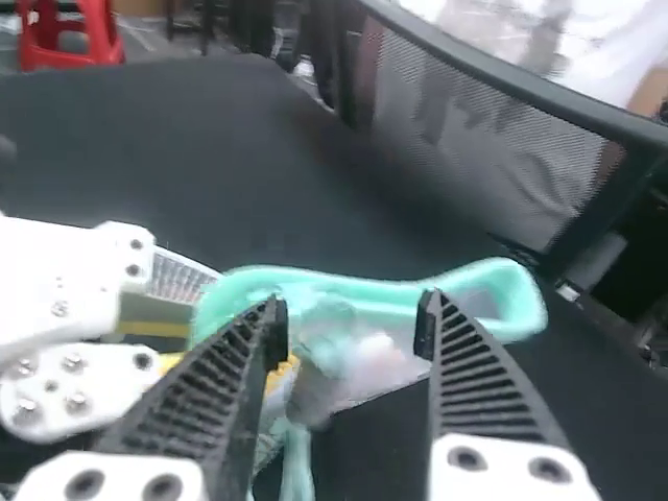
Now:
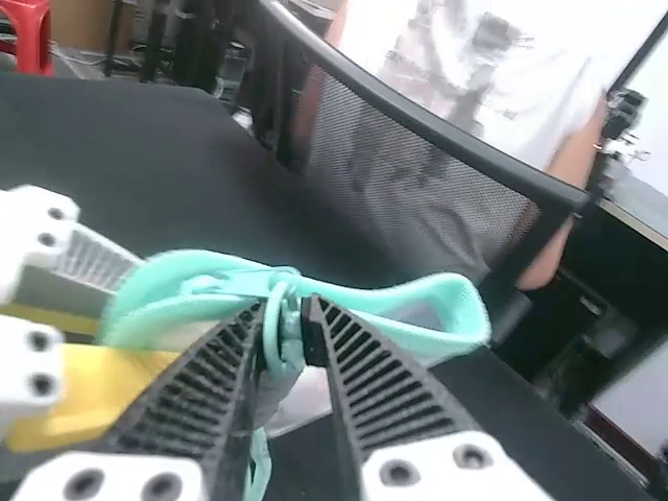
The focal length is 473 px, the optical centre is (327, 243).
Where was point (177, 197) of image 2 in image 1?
[250, 174]
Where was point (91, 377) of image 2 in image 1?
hidden
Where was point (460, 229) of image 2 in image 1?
[542, 173]
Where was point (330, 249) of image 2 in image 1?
[403, 211]
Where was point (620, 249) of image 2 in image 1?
out of view
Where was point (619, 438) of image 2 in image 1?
out of view
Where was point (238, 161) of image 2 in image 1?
[304, 127]
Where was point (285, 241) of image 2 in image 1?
[357, 208]
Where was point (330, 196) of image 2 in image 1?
[399, 149]
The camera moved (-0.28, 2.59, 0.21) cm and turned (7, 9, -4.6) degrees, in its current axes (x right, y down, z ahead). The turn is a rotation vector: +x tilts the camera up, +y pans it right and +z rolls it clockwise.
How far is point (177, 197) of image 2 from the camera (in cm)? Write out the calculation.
In image 1: (250, 174)
Lens distortion: small
Without the rotation = (250, 174) rotated by (-7, -9, 4.6) degrees = (176, 222)
Parallax in y = 222 - 197 = 25 px
Pixels from centre = 222 - 243 = -21 px
Depth = (focal length * move down - pixels from centre * move ahead) / parallax = (473 * 2.59 - (-21) * 0.21) / 25 = (1225.07 - (-4.41)) / 25 = 1229.48 / 25 = 49.2 cm
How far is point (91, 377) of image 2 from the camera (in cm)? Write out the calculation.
In image 1: hidden, so can't triangulate
Estimated depth ≈ 11.6 cm
